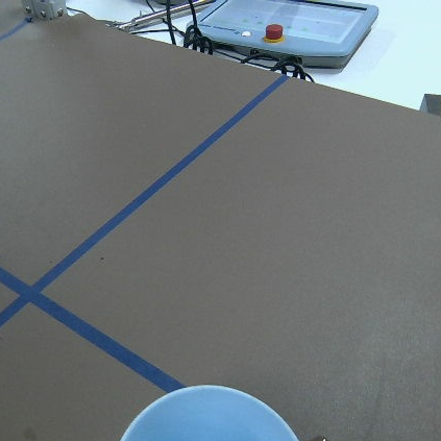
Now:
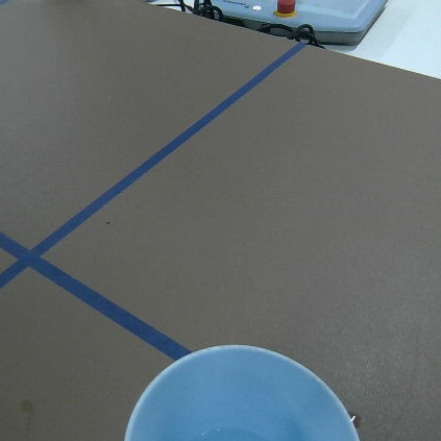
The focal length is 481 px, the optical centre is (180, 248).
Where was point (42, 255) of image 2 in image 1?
[41, 291]
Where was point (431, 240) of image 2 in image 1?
[399, 270]
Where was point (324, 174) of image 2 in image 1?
[303, 207]
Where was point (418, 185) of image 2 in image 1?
[390, 216]
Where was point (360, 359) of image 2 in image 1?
[330, 385]
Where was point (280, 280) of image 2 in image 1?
[260, 312]
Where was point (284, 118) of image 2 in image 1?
[267, 152]
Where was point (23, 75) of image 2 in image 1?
[22, 112]
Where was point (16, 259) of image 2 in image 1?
[17, 295]
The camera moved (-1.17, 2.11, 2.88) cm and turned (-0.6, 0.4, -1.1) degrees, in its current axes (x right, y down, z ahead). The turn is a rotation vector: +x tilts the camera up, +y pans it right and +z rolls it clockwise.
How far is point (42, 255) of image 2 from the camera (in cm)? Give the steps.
In image 1: (41, 291)
Lens distortion: small
With the camera's turn undone = (41, 291) rotated by (0.6, -0.4, 1.1) degrees = (37, 283)
Parallax in y = 283 - 255 = 28 px
Pixels from centre = 283 - 248 = 35 px
Depth = (focal length * move down - pixels from centre * move ahead) / parallax = (481 * 2.11 - 35 * 2.88) / 28 = (1014.91 - 100.8) / 28 = 914.11 / 28 = 32.6 cm
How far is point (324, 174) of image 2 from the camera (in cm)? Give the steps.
In image 1: (303, 207)
Lens distortion: small
With the camera's turn undone = (303, 207) rotated by (0.6, -0.4, 1.1) degrees = (300, 204)
Parallax in y = 204 - 174 = 30 px
Pixels from centre = 204 - 248 = -44 px
Depth = (focal length * move down - pixels from centre * move ahead) / parallax = (481 * 2.11 - (-44) * 2.88) / 30 = (1014.91 - (-126.72)) / 30 = 1141.63 / 30 = 38.1 cm
